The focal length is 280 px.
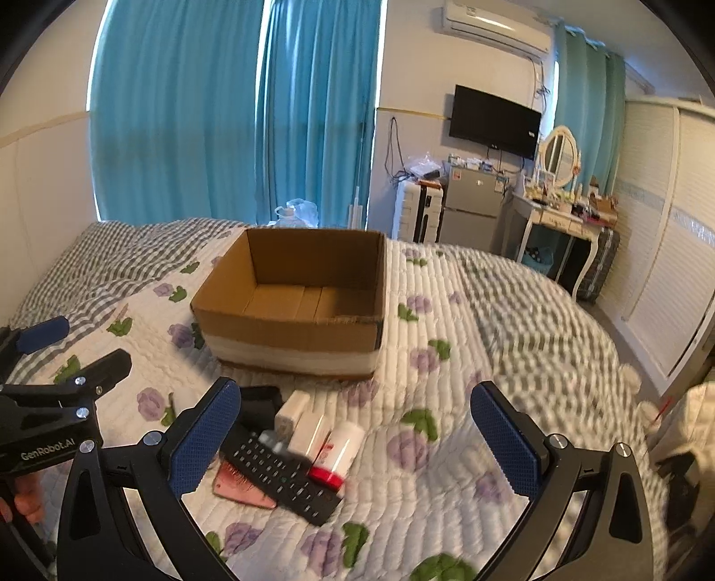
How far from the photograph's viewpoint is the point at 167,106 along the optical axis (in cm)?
84.5

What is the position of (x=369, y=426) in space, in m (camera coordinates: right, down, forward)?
(0.014, 0.145, 0.294)

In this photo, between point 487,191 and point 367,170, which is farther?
point 367,170

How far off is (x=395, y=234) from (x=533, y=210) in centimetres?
100.7

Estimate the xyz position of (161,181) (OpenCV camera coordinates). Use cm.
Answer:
(-97.0, -58.8, 101.4)

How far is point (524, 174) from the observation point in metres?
1.716

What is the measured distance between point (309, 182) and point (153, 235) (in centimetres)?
178.7

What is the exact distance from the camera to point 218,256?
0.513 meters

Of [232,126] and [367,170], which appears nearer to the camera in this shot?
[232,126]

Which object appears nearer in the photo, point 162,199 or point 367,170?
point 162,199

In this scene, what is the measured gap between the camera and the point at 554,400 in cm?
23.5

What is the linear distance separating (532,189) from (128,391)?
7.470 feet

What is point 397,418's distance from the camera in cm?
28.5

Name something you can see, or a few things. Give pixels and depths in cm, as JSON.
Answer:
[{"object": "pink card", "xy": [241, 486], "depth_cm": 21.8}]

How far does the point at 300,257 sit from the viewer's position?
0.431 m

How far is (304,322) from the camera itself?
10.35 inches

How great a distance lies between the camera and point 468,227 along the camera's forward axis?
1.737m

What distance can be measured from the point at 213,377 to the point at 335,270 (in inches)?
9.81
